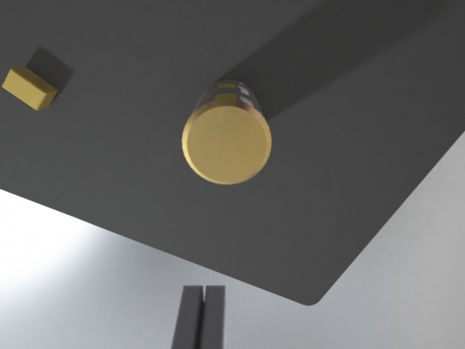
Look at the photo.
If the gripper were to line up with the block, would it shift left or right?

left

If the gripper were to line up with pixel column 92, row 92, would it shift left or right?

left

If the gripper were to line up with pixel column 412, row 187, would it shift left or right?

right

